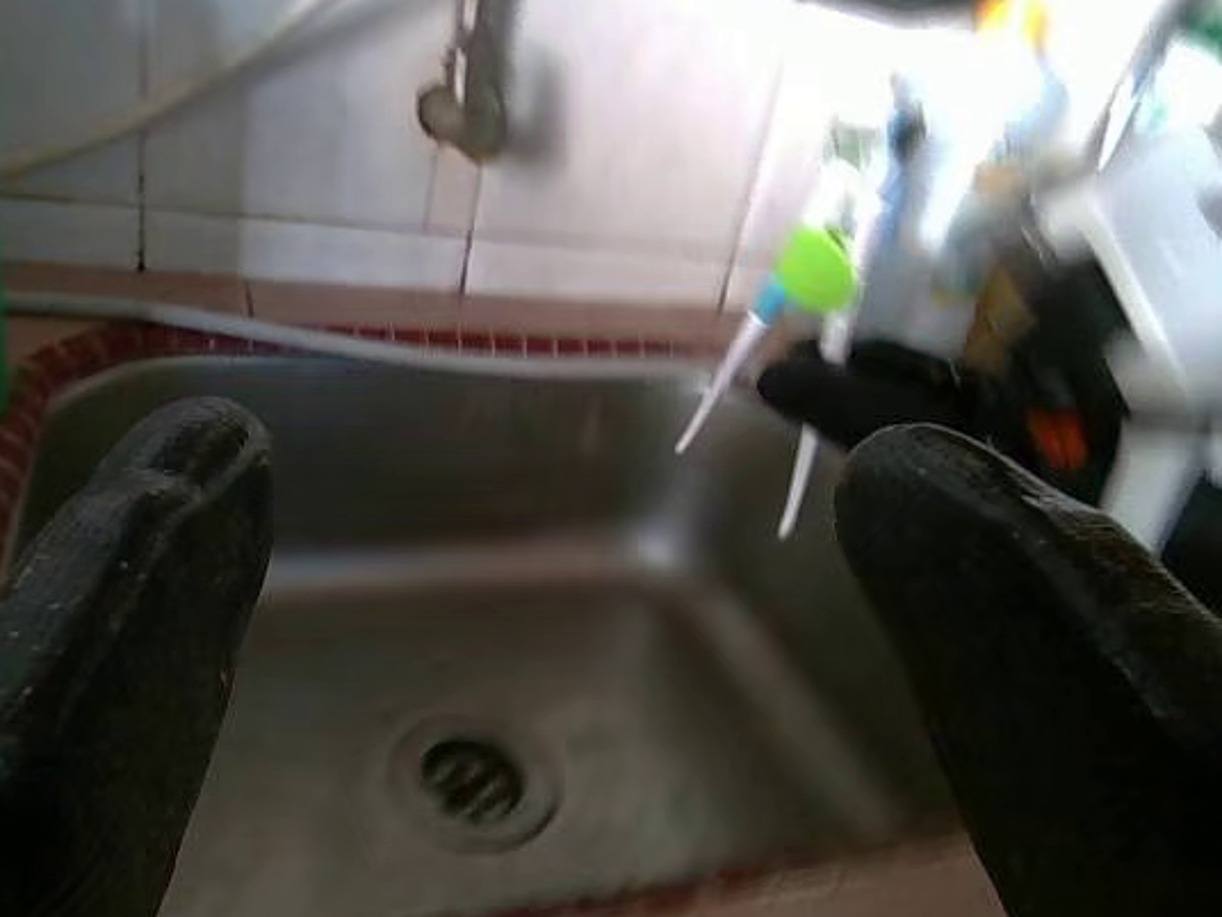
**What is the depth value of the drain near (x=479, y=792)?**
I'd say 43.8 centimetres.

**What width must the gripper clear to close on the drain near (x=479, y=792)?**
It's about 7.9 centimetres across.

